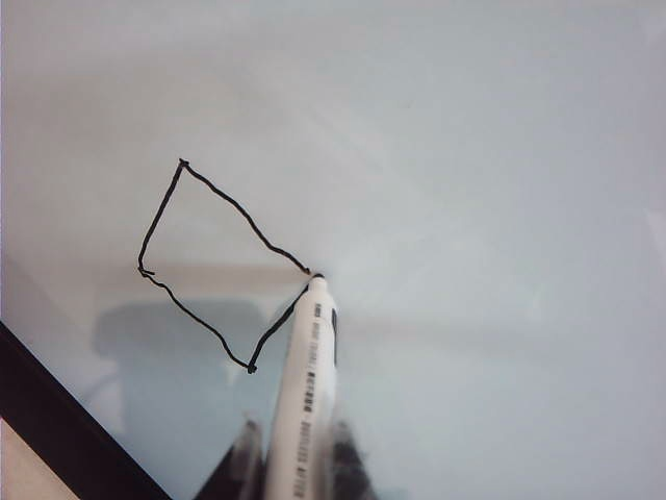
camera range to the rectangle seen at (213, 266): 0.210 meters
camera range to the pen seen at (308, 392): 0.106 meters
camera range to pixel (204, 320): 0.226 meters
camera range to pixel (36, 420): 0.299 meters
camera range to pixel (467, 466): 0.186 meters
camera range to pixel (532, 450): 0.170 meters
